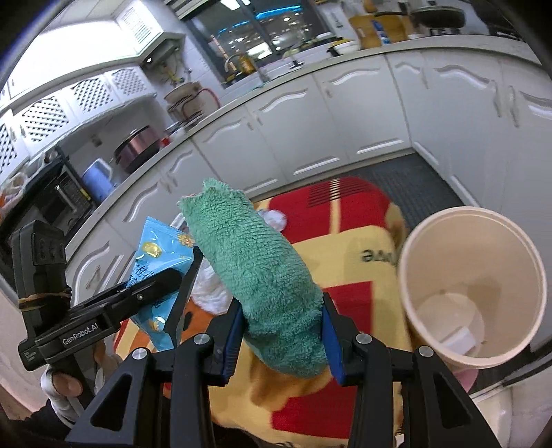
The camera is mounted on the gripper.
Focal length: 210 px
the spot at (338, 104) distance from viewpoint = 1007 millimeters
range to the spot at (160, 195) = 966 millimeters
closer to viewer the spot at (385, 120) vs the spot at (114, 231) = the spot at (114, 231)
